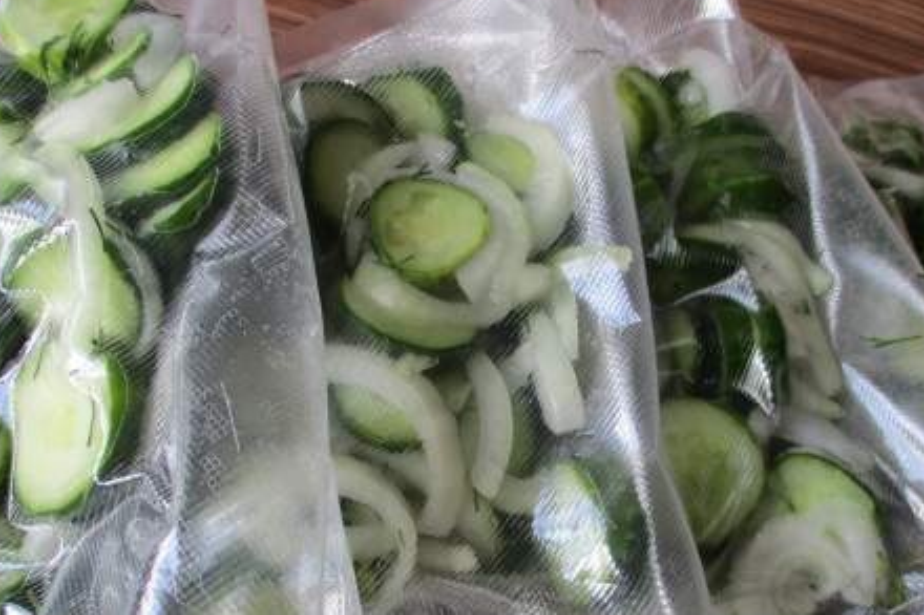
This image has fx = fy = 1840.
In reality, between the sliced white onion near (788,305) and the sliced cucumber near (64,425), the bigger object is the sliced white onion.
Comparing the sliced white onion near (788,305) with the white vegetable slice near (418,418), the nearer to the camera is the white vegetable slice.
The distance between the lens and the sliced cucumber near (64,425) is 50.1 centimetres.
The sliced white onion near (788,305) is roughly 1.3 centimetres across.
